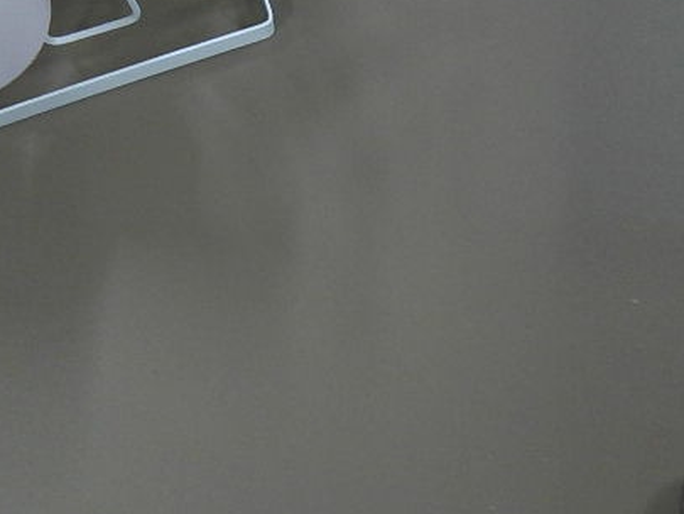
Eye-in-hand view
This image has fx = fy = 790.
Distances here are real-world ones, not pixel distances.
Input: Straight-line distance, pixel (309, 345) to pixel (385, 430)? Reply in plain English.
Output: That's roughly 4.8cm.
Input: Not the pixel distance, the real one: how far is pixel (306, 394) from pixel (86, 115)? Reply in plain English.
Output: About 16.0cm.
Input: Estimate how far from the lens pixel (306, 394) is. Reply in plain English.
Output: Looks like 34.2cm.
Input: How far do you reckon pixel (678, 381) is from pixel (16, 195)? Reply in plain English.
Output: Roughly 30.3cm.
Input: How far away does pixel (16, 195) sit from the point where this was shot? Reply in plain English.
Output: It's about 34.9cm away.
